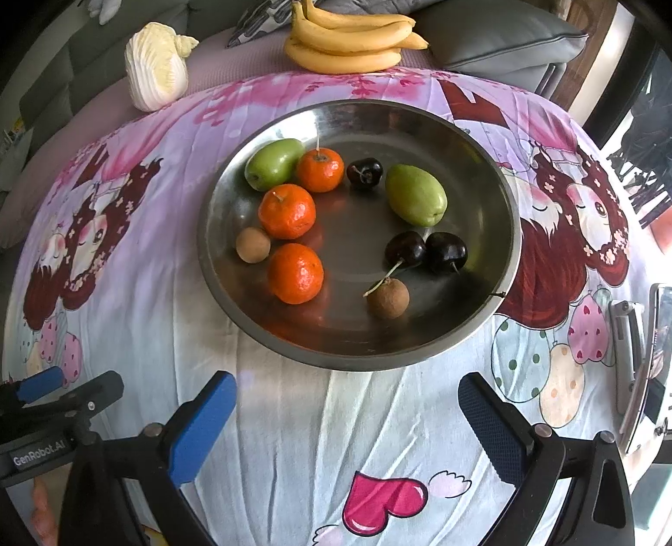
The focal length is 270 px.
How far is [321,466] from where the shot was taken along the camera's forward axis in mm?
131

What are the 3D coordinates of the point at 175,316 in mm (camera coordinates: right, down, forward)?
(-125, 32, 179)

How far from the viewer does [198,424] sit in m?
0.070

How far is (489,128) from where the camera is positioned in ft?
0.798

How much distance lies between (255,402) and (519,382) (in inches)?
7.07

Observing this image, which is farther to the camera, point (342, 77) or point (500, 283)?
point (342, 77)

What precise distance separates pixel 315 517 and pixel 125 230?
31.7 cm

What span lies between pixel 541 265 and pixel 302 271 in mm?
188

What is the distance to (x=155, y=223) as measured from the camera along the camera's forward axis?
22.0 cm

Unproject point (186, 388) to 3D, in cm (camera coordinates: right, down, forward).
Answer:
(-10.8, 8.0, 15.6)

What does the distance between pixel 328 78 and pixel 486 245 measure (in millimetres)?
303

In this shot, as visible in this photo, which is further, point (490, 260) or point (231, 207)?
point (231, 207)

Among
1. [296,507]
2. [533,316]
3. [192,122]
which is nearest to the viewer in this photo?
[296,507]

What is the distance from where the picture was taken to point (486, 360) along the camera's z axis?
0.494ft

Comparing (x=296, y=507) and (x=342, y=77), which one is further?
(x=342, y=77)

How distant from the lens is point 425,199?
0.547 ft

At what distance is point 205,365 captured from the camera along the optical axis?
16.2cm

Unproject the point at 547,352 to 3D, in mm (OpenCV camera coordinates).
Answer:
(158, 56, 147)

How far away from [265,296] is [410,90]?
0.988ft

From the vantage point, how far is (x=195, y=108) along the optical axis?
0.980 ft

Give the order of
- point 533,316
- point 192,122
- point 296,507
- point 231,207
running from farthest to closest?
point 192,122, point 231,207, point 533,316, point 296,507

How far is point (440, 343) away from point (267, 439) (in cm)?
12.0

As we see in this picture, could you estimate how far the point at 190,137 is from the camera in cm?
26.9
